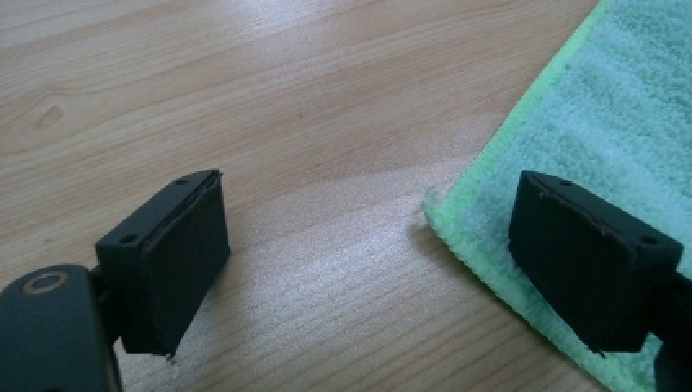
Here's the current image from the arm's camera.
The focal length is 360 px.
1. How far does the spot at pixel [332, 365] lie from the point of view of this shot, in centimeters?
About 8.9 centimeters.
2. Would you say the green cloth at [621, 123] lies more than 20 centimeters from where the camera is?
No.
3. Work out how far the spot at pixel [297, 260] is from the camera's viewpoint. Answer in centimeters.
The spot at pixel [297, 260] sits about 10.0 centimeters away.
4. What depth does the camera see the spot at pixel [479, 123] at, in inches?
4.8 inches.
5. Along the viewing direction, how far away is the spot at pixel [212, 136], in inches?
4.6 inches, roughly.
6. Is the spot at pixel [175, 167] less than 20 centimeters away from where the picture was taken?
Yes.
